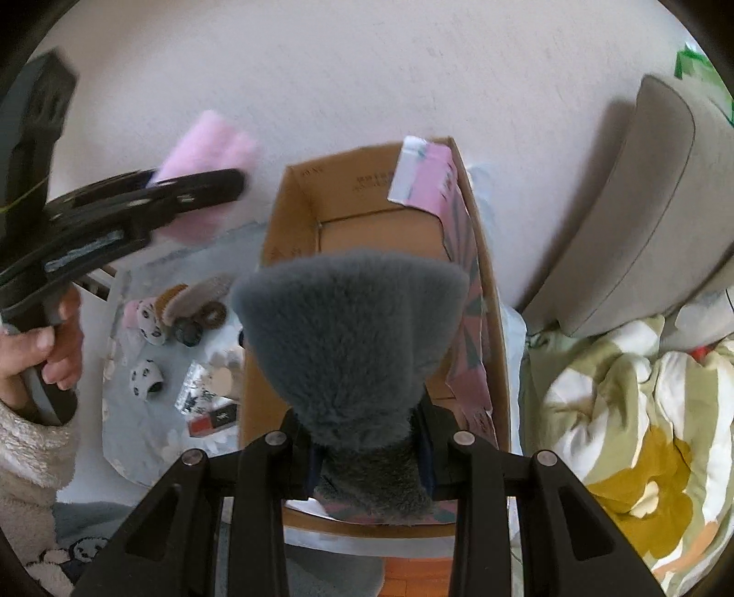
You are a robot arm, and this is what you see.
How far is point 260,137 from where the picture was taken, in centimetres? ~23.7cm
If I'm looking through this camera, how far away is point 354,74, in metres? ~0.181m
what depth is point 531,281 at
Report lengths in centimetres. ~51.4cm
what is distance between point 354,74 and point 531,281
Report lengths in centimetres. ~50.6cm
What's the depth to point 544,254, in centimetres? ~42.1cm
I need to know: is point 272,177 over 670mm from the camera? No
